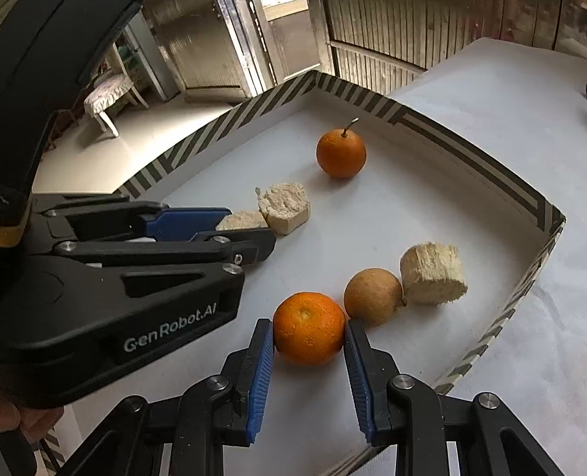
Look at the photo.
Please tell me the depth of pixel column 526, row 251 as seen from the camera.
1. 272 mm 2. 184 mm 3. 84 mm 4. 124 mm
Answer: 4
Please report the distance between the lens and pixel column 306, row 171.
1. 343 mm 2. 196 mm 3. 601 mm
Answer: 2
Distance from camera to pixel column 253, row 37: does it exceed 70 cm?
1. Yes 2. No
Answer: 1
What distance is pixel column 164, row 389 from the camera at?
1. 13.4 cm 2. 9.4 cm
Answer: 1
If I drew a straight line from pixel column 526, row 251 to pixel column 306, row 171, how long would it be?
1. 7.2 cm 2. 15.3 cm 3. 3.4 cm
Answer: 2
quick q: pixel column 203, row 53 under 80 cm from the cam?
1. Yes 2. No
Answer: 2
